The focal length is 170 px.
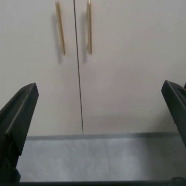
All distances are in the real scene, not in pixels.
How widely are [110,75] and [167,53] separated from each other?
0.194 metres

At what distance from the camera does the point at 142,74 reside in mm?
601

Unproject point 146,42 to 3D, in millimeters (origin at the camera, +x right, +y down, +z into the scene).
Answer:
(164, -155, 523)

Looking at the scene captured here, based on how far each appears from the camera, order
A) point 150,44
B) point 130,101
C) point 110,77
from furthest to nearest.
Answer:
1. point 130,101
2. point 110,77
3. point 150,44

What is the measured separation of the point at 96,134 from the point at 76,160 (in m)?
0.169

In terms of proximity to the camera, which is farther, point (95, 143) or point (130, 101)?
point (95, 143)

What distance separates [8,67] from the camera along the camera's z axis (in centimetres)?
55.3

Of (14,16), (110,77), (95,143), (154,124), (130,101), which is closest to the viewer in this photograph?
(14,16)

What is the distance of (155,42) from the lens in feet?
1.717

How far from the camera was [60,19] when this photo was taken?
43.8 cm

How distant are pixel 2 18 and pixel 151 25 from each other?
0.416m

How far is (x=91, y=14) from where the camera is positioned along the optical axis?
1.449ft

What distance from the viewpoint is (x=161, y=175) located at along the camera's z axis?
778 millimetres

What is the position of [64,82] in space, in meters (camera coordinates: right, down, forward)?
(-0.104, -0.039, 0.604)

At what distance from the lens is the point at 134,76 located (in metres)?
0.604

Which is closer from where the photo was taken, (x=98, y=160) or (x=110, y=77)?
(x=110, y=77)

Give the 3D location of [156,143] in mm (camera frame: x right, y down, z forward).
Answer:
(338, 270, 902)

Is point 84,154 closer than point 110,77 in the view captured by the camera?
No

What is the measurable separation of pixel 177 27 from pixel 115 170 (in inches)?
25.47

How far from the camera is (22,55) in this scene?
52.5cm

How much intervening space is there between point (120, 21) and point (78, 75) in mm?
218

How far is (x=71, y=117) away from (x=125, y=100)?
244mm

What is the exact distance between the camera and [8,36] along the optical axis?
48.4 centimetres
